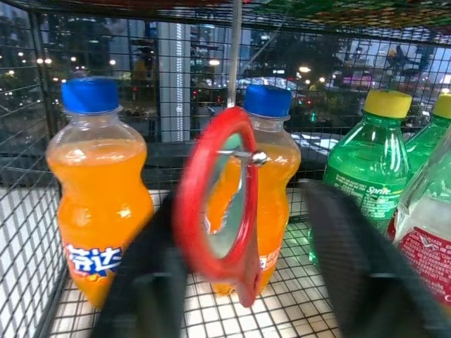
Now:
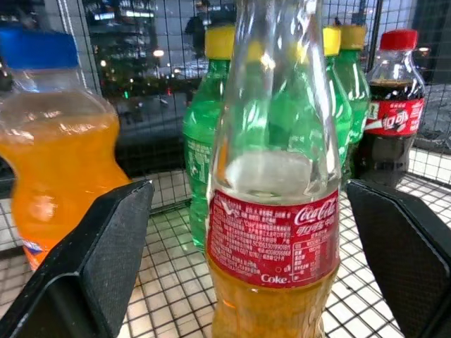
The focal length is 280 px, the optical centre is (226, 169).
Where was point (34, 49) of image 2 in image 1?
[268, 101]
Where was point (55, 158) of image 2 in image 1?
[261, 179]
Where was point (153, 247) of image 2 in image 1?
hidden
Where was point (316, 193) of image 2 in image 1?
out of view
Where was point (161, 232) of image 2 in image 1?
hidden
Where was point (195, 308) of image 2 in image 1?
[321, 311]
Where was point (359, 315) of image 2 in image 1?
out of view
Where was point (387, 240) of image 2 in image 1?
on the gripper
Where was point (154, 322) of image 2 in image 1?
[289, 316]
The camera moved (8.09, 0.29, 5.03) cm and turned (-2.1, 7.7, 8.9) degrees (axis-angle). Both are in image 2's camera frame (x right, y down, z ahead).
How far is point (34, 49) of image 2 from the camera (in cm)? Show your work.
In image 1: (268, 101)
Lens distortion: small
Corrected for the turn = (268, 101) rotated by (2.1, -7.7, -8.9) degrees = (219, 88)
Parallax in x = 219 − 34 = 185 px
Pixels from centre = 219 − 226 = -7 px
Depth = (focal length × move right − pixels from centre × move ahead) / parallax = (280 × 8.09 − (-7) × 5.03) / 185 = (2265.2 − (-35.21)) / 185 = 2300.41 / 185 = 12.4 cm
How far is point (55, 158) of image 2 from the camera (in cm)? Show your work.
In image 1: (261, 179)
Lens distortion: small
Corrected for the turn = (261, 179) rotated by (2.1, -7.7, -8.9) degrees = (224, 166)
Parallax in x = 224 − 55 = 169 px
Pixels from centre = 224 − 226 = -2 px
Depth = (focal length × move right − pixels from centre × move ahead) / parallax = (280 × 8.09 − (-2) × 5.03) / 169 = (2265.2 − (-10.06)) / 169 = 2275.26 / 169 = 13.5 cm
